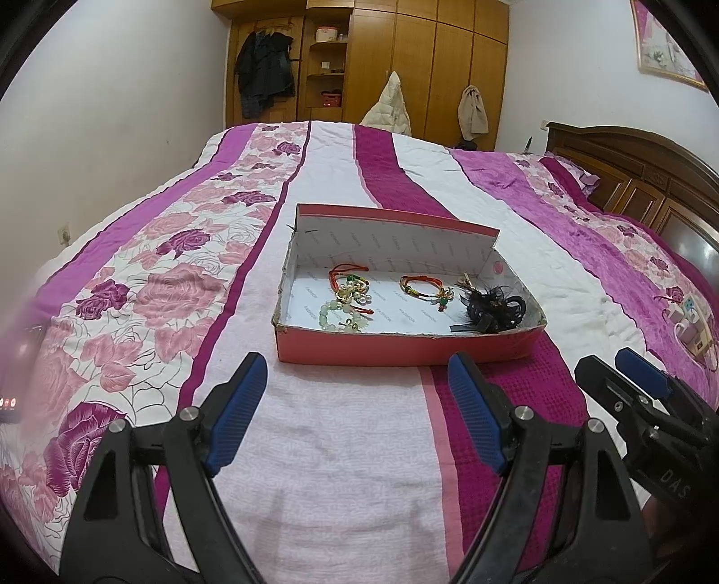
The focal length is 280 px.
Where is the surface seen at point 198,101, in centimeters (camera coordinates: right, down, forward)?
(-147.2, -174.5, 185.5)

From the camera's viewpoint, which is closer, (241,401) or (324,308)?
(241,401)

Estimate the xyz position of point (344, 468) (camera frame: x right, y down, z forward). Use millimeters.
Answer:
(-7, 125, 160)

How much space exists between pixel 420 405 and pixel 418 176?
89.7 centimetres

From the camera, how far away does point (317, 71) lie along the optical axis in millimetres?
2250

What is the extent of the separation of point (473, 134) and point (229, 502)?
9.599 ft

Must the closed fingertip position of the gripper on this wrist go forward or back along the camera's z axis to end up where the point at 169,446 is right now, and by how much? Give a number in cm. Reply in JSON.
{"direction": "back", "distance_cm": 7.7}

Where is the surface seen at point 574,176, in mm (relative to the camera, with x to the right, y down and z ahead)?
(1253, -626, 1110)

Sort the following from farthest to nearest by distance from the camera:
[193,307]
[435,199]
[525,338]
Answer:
[435,199]
[193,307]
[525,338]

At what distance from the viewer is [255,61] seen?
6.671ft

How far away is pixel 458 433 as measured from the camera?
18.5 cm

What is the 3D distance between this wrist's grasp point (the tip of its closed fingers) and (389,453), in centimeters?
9.8

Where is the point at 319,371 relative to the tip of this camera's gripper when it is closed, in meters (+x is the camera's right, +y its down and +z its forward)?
(-0.030, 0.037, 0.095)

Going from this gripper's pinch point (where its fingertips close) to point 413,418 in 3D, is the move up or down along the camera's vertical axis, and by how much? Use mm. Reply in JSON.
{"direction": "down", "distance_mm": 69}

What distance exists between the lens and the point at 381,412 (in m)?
0.200

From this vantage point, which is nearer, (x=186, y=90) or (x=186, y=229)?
(x=186, y=229)

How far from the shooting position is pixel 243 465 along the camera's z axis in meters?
0.151

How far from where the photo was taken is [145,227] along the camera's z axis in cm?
41.0

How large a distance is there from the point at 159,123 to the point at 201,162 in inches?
49.11

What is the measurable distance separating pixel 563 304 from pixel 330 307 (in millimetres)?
346

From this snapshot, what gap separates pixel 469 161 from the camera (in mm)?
1099

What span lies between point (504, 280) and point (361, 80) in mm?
2469

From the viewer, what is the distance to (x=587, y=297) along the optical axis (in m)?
0.358

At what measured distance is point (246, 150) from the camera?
93.8 cm

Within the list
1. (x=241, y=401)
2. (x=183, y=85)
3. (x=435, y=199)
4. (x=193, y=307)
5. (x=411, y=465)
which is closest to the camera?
(x=241, y=401)

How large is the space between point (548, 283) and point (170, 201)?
2.651ft

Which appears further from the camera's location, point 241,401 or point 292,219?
point 292,219
